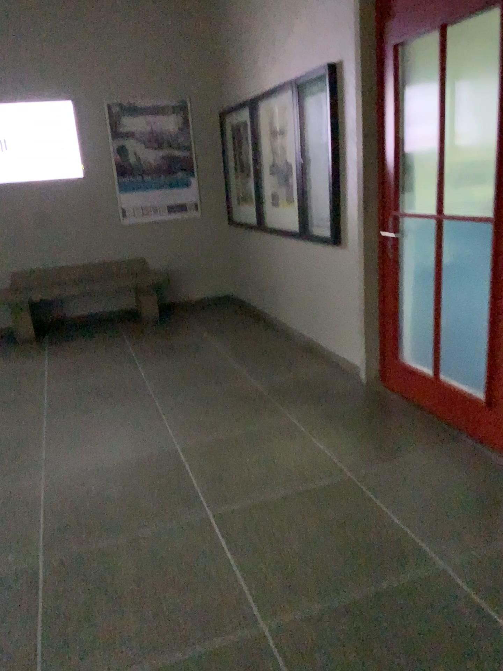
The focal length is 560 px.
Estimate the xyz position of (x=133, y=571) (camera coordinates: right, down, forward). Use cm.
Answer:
(-44, 92, 210)

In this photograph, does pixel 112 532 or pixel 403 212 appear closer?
pixel 112 532

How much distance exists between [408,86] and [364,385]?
182cm

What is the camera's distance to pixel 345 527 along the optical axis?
7.40 feet

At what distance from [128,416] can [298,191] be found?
2.07 meters

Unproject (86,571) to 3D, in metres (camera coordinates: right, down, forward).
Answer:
(-0.63, 0.93, 2.12)

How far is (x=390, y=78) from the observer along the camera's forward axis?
299 centimetres

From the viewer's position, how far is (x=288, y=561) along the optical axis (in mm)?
2086

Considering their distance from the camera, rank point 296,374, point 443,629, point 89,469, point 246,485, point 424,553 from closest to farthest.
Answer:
point 443,629 < point 424,553 < point 246,485 < point 89,469 < point 296,374

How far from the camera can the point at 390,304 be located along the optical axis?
11.2 ft

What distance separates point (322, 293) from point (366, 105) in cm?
138

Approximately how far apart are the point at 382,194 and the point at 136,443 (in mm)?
2021

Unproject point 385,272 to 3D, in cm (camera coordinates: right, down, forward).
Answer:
(82, -34, 340)

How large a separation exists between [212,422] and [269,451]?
21.1 inches

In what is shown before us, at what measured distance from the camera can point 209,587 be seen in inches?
78.3

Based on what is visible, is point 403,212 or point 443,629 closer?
point 443,629

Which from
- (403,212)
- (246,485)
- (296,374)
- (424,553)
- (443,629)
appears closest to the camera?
(443,629)

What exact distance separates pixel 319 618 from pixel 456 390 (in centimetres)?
155

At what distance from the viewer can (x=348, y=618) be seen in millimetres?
1794

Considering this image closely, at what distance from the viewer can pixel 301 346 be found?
4621 mm

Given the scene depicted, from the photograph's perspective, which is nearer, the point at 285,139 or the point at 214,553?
the point at 214,553

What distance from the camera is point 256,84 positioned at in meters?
4.75

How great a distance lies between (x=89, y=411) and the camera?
3645 millimetres
